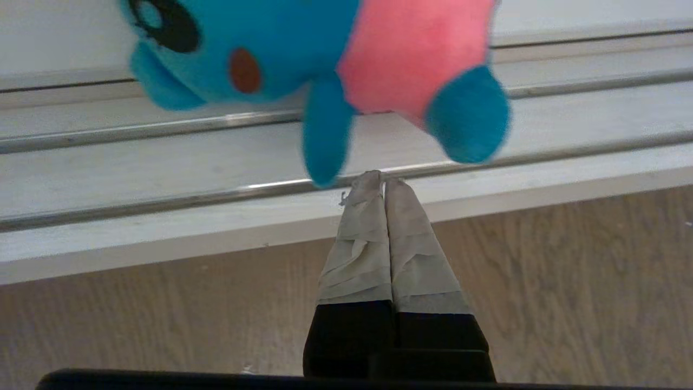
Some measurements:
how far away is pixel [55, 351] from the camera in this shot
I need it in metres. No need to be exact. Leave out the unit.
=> 0.23
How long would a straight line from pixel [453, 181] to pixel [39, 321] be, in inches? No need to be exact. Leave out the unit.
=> 11
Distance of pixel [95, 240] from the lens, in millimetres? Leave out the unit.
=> 177
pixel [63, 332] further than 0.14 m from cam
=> Yes.
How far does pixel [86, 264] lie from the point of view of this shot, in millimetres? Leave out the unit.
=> 190
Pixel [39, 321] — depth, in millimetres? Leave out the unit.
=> 226
